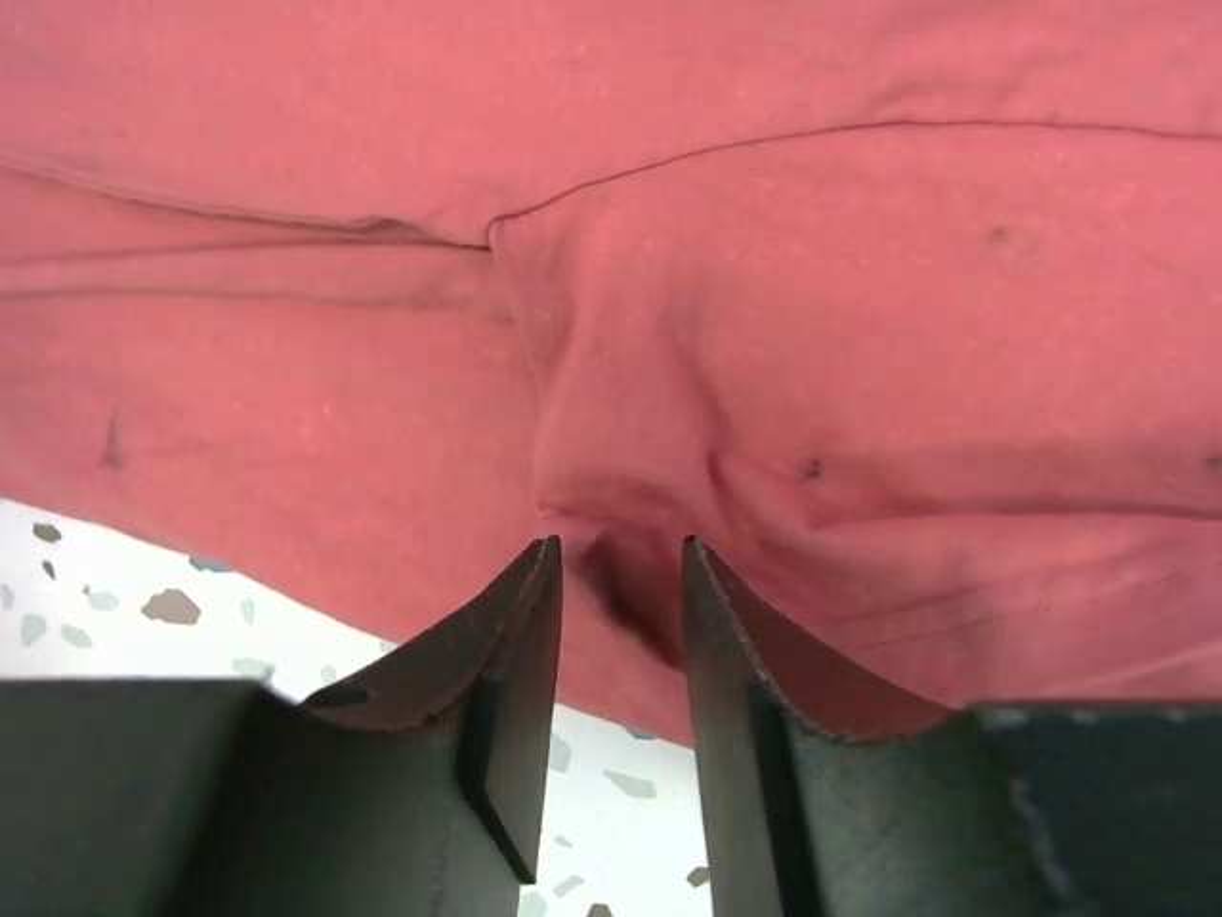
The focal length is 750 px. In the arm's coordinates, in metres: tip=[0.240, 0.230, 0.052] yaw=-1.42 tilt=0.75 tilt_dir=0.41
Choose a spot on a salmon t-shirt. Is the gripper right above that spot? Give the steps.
Salmon t-shirt: pixel (388, 291)
Going straight down, the gripper lands at: (643, 533)
Error right in the image ≈ -0.069 m
Error up in the image ≈ 0.056 m
Image right, in the arm's axes = (cos(yaw), sin(yaw)) = (cos(-1.42), sin(-1.42)) = (0.150, -0.989)
Image up, in the arm's axes = (-sin(yaw), cos(yaw)) = (0.989, 0.150)
Move = error right * image right + error up * image up = -0.069 * (0.150, -0.989) + 0.056 * (0.989, 0.150) = (0.045, 0.077) m
New position = tip + move = (0.240, 0.230) + (0.045, 0.077) = (0.285, 0.307) m
Distance to move = sqrt(0.045^2 + 0.077^2) = 0.089 m
Lined up (within 0.02 m)? 0.089 >= 0.02, so no
